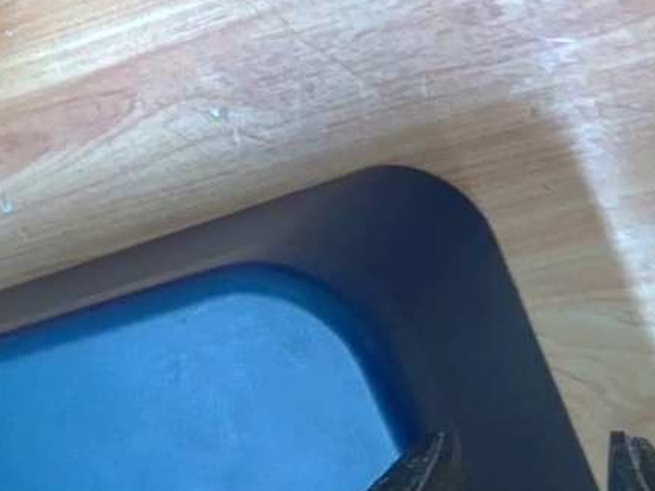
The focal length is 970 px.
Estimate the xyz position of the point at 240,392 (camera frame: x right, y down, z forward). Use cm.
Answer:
(-1.4, 2.5, 16.8)

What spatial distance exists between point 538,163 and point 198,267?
2.64 inches

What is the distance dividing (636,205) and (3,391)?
0.124m

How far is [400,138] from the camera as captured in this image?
200mm

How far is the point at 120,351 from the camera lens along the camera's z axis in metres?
0.177

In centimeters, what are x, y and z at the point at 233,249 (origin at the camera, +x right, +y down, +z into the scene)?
(-1.6, 0.1, 18.1)

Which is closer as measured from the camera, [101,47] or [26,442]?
[26,442]

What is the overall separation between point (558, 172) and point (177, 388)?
82 mm

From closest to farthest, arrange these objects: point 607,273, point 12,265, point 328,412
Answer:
point 328,412 → point 607,273 → point 12,265

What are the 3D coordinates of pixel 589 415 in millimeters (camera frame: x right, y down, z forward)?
(58, 37, 205)

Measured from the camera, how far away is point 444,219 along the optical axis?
0.622ft

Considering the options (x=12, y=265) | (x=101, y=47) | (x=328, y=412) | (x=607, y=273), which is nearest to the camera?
(x=328, y=412)

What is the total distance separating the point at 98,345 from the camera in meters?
0.179

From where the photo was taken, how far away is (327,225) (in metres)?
0.180

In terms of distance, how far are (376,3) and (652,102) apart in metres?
0.056

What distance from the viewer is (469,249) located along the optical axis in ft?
0.625

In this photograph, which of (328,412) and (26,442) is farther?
(26,442)

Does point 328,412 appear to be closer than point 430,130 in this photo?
Yes

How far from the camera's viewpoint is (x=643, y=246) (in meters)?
0.185

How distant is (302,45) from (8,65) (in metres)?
0.074

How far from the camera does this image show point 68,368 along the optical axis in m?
0.184

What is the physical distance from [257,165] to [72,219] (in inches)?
2.18

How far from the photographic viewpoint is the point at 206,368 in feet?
0.556
